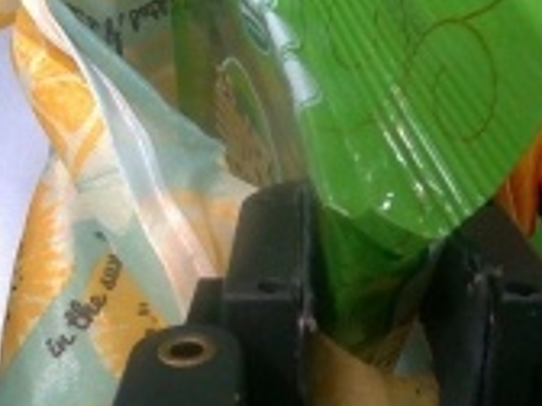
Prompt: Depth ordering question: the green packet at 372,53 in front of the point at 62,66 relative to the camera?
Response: Yes

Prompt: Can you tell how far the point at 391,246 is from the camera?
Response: About 8.3 cm

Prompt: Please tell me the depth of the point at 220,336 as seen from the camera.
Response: About 7.2 cm

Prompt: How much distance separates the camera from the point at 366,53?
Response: About 8.6 cm

